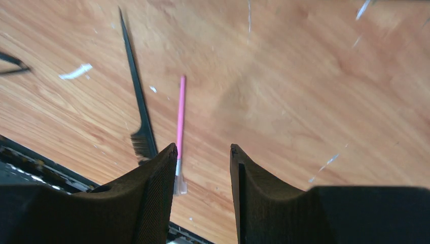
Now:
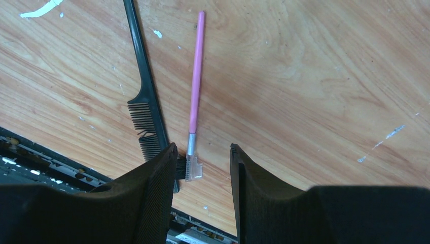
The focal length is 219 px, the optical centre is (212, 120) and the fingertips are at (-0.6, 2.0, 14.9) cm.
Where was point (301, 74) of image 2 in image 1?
[257, 117]
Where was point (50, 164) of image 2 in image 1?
[66, 181]
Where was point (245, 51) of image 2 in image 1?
[214, 101]
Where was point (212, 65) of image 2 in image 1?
[191, 110]
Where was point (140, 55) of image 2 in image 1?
[141, 103]
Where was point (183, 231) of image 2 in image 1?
[173, 239]
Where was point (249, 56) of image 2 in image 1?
[217, 104]
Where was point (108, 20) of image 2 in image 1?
[119, 80]
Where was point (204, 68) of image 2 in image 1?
[185, 112]
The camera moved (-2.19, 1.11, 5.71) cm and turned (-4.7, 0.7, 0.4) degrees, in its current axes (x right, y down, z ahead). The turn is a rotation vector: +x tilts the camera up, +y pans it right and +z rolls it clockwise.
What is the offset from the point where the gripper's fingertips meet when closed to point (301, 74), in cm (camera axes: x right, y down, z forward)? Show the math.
Match in image 1: (257, 117)
Lens distortion: small
Without the rotation = (257, 117) rotated by (4.7, -0.7, -0.4) degrees = (254, 99)
Shift in x = 254 - 301 = -47 px
Pixels from centre = 254 - 212 = 42 px
Depth = (focal length · move right - pixels from centre · move ahead) / shift = (219 · (-2.19) - 42 · 5.71) / (-47) = (-479.61 - 239.82) / (-47) = -719.43 / (-47) = 15.3 cm
Right of the camera = (x - centre x) · depth / focal length = (301 - 212) · 15.3 / 219 = 6.2 cm
Down from the camera = (y - centre y) · depth / focal length = (74 - 120) · 15.3 / 219 = -3.2 cm
Offset = (right, down, depth) - fingertips = (6.2, -3.2, 15.3) - (-0.6, 2.0, 14.9) = (6.8, -5.2, 0.4) cm
Between the fingers? no
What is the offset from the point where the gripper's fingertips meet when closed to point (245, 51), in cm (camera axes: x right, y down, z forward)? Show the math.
Match in image 1: (214, 101)
Lens distortion: small
Without the rotation = (214, 101) rotated by (4.7, -0.7, -0.4) degrees = (211, 83)
Shift in x = 211 - 245 = -34 px
Pixels from centre = 211 - 212 = -1 px
Depth = (focal length · move right - pixels from centre · move ahead) / shift = (219 · (-2.19) - (-1) · 5.71) / (-34) = (-479.61 - (-5.71)) / (-34) = -473.9 / (-34) = 13.9 cm
Right of the camera = (x - centre x) · depth / focal length = (245 - 212) · 13.9 / 219 = 2.1 cm
Down from the camera = (y - centre y) · depth / focal length = (51 - 120) · 13.9 / 219 = -4.4 cm
Offset = (right, down, depth) - fingertips = (2.1, -4.4, 13.9) - (-0.6, 2.0, 14.9) = (2.7, -6.4, -1.0) cm
Between the fingers? no
